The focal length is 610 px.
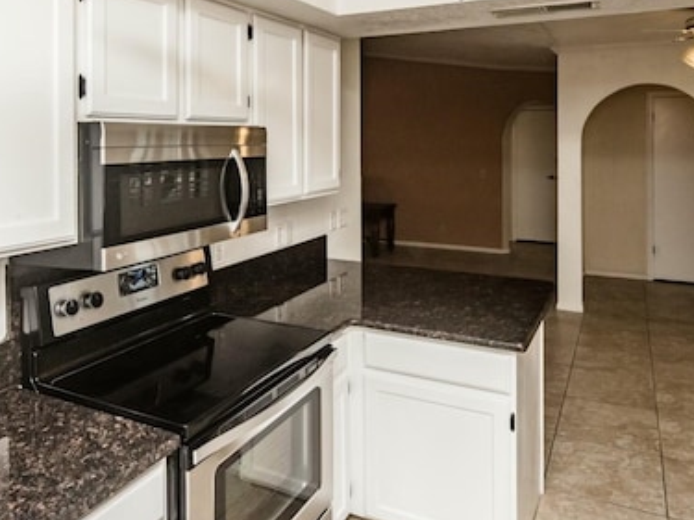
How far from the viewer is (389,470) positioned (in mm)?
2425

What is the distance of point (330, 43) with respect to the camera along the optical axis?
2853 millimetres

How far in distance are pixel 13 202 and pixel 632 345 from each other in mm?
4557

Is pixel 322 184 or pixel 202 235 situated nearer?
pixel 202 235

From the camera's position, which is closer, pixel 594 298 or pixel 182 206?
pixel 182 206

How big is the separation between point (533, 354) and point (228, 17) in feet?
5.75

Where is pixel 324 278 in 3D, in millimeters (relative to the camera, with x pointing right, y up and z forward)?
(-112, -91, 3130)

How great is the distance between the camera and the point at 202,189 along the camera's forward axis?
1.91m

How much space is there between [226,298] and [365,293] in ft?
2.03

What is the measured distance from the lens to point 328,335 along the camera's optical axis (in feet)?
7.15

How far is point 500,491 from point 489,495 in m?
0.05

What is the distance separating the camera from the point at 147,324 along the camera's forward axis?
212 cm

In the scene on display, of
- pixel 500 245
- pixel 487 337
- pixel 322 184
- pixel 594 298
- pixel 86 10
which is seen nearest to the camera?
pixel 86 10

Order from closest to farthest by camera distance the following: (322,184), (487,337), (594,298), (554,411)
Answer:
(487,337) < (322,184) < (554,411) < (594,298)

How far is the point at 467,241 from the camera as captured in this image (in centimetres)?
868

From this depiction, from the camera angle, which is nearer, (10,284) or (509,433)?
(10,284)

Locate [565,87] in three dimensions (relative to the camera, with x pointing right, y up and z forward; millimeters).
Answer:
(1983, 1565, 5491)

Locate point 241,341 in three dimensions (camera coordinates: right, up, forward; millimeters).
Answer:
(-362, -277, 2128)

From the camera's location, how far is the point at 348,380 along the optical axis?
94.6 inches

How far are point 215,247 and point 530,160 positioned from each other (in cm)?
714

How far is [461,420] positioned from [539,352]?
59 centimetres

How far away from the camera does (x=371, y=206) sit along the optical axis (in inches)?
333

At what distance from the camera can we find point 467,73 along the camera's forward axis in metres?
8.09
